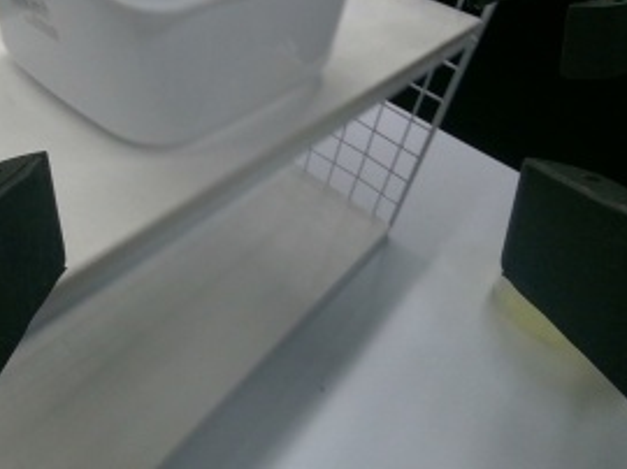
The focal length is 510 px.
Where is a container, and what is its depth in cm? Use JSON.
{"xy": [168, 10], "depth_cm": 13.7}
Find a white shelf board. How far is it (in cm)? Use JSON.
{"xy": [112, 381], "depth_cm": 30.4}
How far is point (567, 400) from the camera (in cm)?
35.3
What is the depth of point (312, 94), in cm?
21.7
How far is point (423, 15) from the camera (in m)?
0.301
